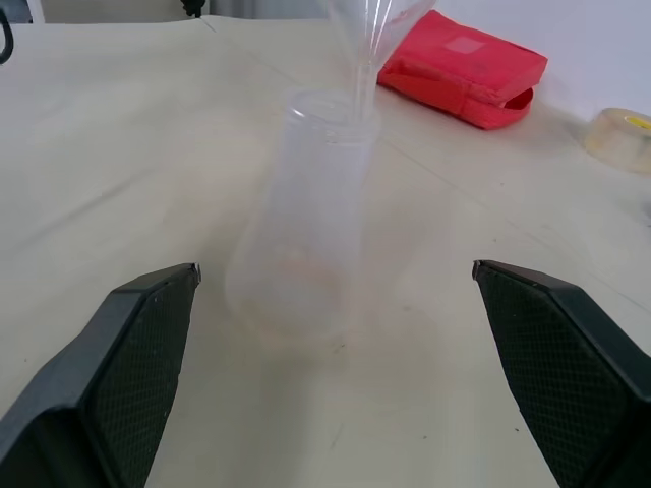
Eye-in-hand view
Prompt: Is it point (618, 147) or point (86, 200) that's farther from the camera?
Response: Point (618, 147).

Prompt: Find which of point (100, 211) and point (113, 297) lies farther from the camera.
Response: Point (100, 211).

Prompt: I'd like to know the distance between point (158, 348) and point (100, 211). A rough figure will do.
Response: 270mm.

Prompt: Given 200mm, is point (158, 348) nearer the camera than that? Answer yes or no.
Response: Yes.

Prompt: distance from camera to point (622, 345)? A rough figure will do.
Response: 62mm.

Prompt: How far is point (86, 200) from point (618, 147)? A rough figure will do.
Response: 653mm.

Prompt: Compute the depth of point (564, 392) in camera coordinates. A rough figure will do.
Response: 67mm.

